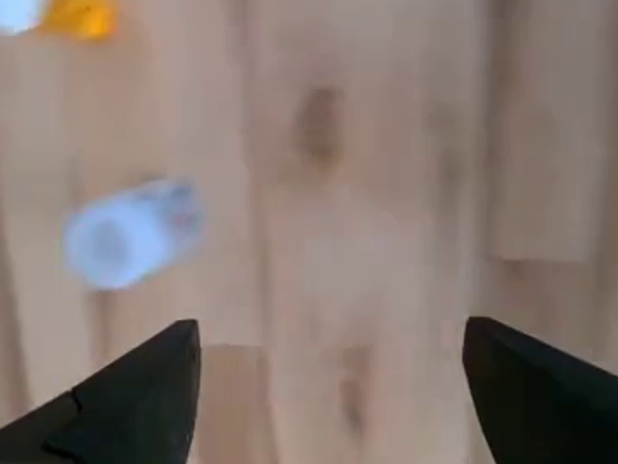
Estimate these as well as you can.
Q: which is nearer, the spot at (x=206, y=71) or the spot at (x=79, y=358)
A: The spot at (x=206, y=71)
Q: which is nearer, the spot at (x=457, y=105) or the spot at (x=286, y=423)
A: The spot at (x=457, y=105)
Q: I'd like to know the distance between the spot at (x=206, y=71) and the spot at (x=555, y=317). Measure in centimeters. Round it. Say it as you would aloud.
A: Eighteen centimetres
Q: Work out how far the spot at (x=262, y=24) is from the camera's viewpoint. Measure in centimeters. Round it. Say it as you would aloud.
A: Twenty-two centimetres
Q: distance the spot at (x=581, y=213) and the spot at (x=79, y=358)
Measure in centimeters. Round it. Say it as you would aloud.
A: Twenty-four centimetres
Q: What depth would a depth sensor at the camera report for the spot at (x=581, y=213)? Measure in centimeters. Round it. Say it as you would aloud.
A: Twenty-two centimetres
